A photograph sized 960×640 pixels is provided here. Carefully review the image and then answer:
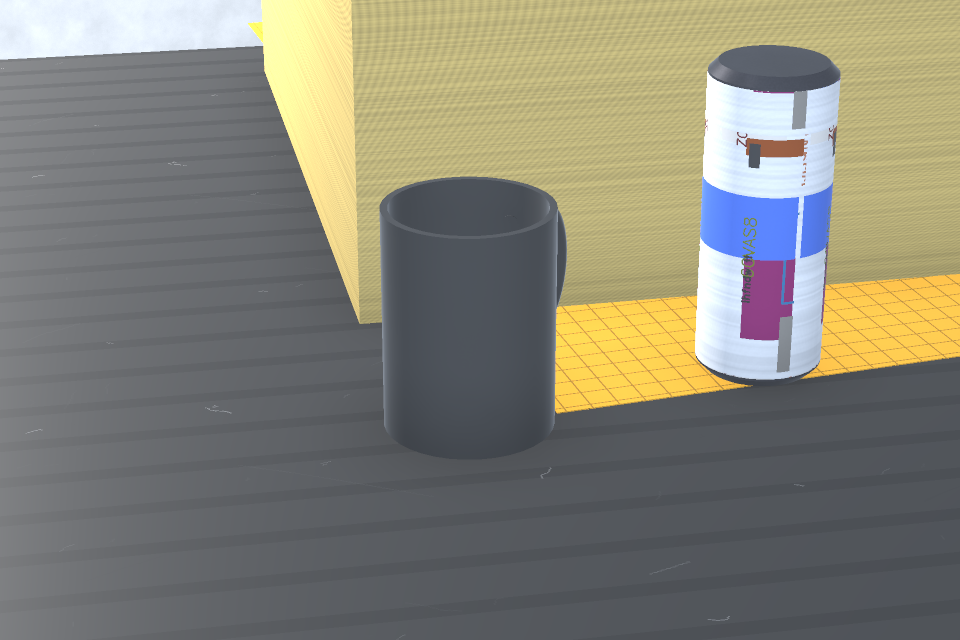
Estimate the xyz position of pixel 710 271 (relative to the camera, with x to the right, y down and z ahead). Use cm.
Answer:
(9.5, -2.0, 84.9)

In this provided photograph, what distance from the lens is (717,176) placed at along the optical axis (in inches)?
32.71

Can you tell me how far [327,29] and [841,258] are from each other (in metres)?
0.261

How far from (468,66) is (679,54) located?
3.70 inches

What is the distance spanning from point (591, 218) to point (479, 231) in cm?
10.5

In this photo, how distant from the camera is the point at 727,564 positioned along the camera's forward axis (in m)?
0.726

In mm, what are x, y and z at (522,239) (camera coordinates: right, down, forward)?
(16, -30, 769)

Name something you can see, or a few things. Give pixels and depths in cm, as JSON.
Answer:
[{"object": "can", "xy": [766, 212], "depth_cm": 82.4}]

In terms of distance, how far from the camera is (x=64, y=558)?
730 mm

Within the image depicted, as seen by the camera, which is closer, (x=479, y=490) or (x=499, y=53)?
(x=479, y=490)

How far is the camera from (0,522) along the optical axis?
754mm

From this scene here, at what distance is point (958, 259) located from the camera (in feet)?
3.179

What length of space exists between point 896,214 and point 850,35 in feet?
0.301

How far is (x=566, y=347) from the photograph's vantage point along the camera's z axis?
895mm

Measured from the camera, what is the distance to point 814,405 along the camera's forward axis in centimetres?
84.3

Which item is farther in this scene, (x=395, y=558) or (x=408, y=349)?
(x=408, y=349)

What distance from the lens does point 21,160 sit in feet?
3.688
